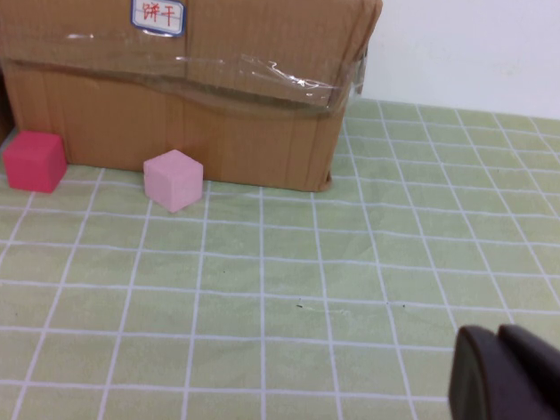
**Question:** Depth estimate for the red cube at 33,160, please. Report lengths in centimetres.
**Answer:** 45.4 centimetres from the camera.

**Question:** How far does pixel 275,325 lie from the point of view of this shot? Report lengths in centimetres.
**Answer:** I'd say 40.3 centimetres.

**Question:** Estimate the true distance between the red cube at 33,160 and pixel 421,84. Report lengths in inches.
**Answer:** It comes to 19.2 inches.

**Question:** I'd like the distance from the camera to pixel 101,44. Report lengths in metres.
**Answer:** Roughly 0.422 metres.

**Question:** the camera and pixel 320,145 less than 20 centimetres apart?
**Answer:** no

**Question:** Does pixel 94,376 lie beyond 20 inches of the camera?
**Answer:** no

